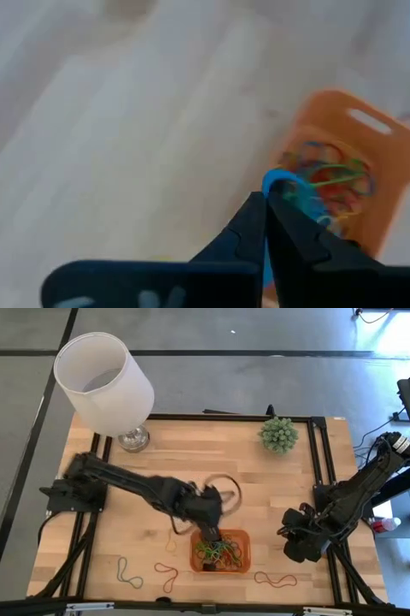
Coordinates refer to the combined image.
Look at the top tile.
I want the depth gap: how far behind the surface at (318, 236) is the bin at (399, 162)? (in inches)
8.0
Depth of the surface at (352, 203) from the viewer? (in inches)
11.4
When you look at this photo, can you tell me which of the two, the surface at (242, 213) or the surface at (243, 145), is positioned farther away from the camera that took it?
surface at (243, 145)
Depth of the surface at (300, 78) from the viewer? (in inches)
12.9
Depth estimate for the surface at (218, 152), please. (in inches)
12.2
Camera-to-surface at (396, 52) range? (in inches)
13.4
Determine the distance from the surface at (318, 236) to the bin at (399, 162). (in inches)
10.6
